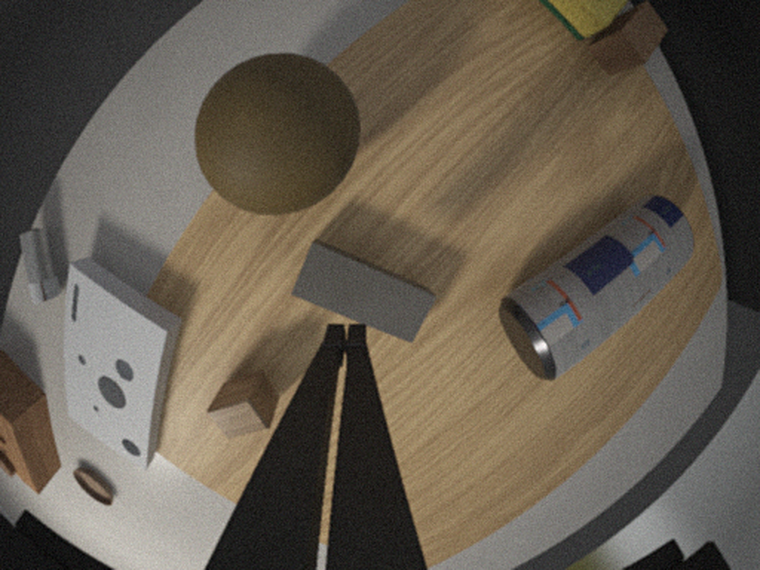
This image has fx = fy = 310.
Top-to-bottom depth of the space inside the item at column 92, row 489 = 1.0 cm
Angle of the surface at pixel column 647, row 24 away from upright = 90°
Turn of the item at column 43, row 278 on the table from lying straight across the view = 87°
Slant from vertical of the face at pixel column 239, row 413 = 89°
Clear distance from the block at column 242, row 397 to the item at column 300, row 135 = 9.1 cm
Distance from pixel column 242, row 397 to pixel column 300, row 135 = 12.9 cm
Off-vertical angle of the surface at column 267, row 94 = 79°
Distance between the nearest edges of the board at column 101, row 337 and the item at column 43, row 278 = 2.0 cm
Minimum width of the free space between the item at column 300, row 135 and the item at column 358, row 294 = 1.8 cm
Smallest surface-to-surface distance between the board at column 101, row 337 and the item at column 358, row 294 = 7.6 cm
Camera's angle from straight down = 16°
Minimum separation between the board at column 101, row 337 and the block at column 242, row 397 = 3.8 cm
